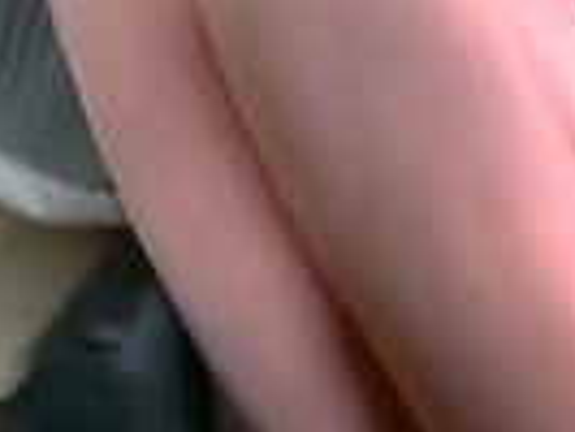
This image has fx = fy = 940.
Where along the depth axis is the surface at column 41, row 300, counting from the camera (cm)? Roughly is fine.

From the lens, the surface at column 41, row 300 is about 10 cm away.

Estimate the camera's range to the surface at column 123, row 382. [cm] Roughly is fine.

The camera sees the surface at column 123, row 382 at a depth of 7 cm.

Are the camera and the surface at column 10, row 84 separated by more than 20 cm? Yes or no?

no

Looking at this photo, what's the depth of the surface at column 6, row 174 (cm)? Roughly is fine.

The camera is separated from the surface at column 6, row 174 by 8 cm.

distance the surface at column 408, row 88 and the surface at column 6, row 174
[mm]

The 3D distance between the surface at column 408, row 88 and the surface at column 6, row 174 comes to 42 mm.

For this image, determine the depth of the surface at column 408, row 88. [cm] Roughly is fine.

The surface at column 408, row 88 lies at roughly 6 cm from the camera.

